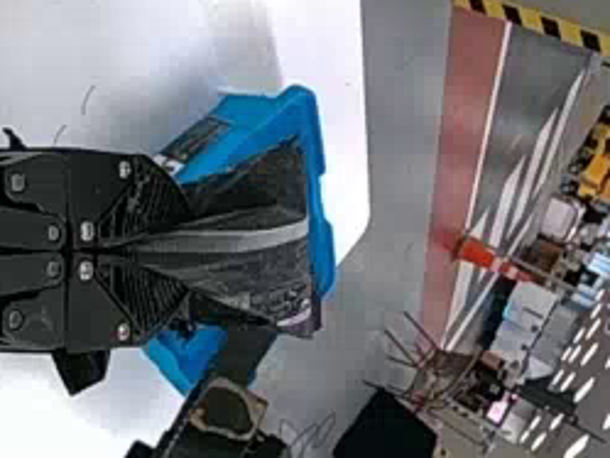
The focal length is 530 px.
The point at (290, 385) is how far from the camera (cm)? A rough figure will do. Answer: I'd say 317 cm.
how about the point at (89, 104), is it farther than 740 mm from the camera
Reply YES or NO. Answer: NO
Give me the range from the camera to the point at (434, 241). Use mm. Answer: 4309 mm or so.
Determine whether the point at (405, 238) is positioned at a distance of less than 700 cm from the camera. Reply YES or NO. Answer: YES
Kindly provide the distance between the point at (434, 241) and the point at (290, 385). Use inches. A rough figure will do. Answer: ~72 in
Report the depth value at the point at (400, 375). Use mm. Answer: The camera is 5377 mm from the point at (400, 375).
